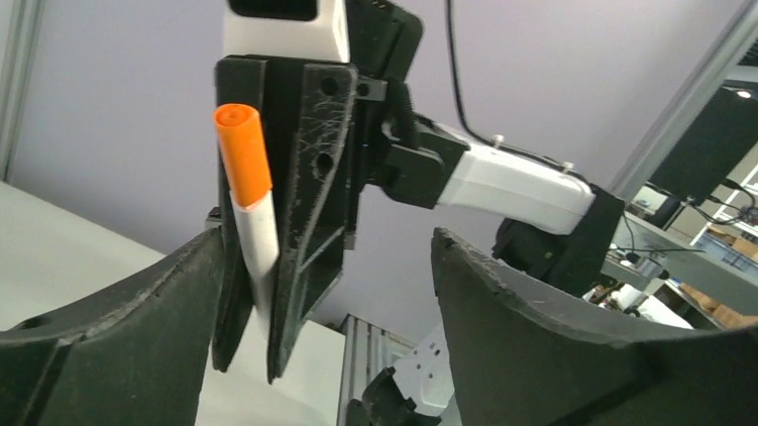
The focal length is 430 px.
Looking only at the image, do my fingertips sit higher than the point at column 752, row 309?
yes
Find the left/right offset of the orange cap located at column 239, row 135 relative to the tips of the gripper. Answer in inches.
left 0.9 inches
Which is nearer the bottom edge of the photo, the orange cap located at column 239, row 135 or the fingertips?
the fingertips
